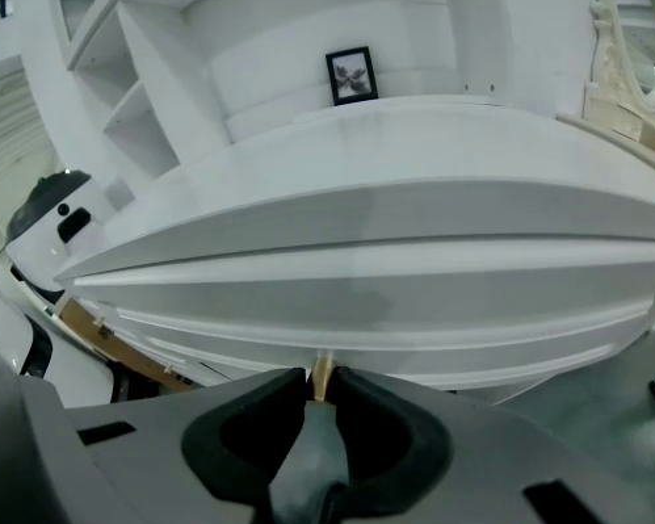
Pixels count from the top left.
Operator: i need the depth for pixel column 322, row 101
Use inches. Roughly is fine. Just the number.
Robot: 19
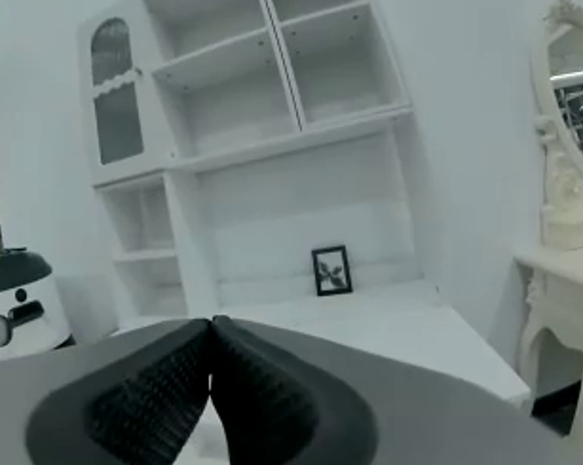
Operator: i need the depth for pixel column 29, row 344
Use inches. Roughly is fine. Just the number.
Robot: 32
